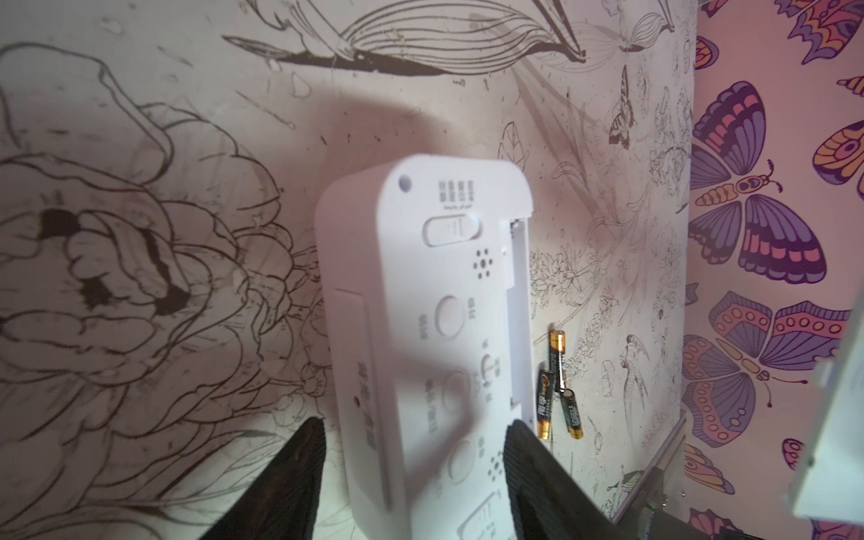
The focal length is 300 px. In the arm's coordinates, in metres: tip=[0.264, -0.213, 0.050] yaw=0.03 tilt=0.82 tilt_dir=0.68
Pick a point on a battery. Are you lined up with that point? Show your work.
Battery: at (568, 396)
Where the gripper would land, going straight down: (417, 436)
Error right in the image ≈ 0.187 m
Error up in the image ≈ -0.050 m, after correcting for the viewing angle (in raw pixels, the point is above the landing spot)
Image right, in the arm's axes = (cos(yaw), sin(yaw)) = (cos(0.03), sin(0.03)) = (1.000, 0.030)
Image up, in the arm's axes = (-sin(yaw), cos(yaw)) = (-0.030, 1.000)
Move = error right × image right + error up × image up = 0.187 × (1.000, 0.030) + (-0.050) × (-0.030, 1.000) = (0.189, -0.044) m
New position = tip + move = (0.264, -0.213) + (0.189, -0.044) = (0.453, -0.257) m
Distance to move = √(0.189² + (-0.044)²) = 0.194 m
Lined up (within 0.02 m)? 0.194 ≥ 0.02, so no
